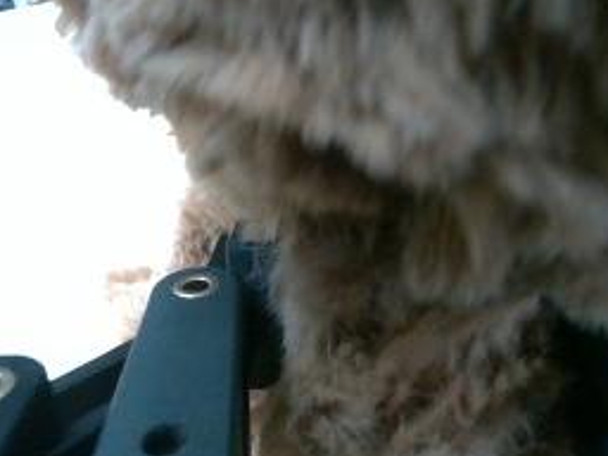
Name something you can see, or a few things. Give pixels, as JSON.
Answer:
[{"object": "bear", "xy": [461, 84]}]

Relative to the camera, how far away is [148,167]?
0.27 metres

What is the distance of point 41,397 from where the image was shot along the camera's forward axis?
6.3 centimetres

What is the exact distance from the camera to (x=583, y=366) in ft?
0.22

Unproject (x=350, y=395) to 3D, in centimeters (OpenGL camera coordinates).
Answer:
(0.6, -2.2, -6.9)

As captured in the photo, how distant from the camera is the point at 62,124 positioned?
298 millimetres

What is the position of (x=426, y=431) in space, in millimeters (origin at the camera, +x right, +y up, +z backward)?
(16, -26, -66)

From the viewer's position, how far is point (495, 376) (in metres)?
0.06

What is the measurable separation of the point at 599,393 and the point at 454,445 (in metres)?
0.02

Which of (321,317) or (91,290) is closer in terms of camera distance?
(321,317)

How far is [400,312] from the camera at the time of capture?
67 mm

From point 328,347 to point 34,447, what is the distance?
1.42 inches

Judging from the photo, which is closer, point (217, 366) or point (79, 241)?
point (217, 366)

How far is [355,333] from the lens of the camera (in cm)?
6.9

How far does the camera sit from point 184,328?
6.9 cm

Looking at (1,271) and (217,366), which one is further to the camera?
(1,271)
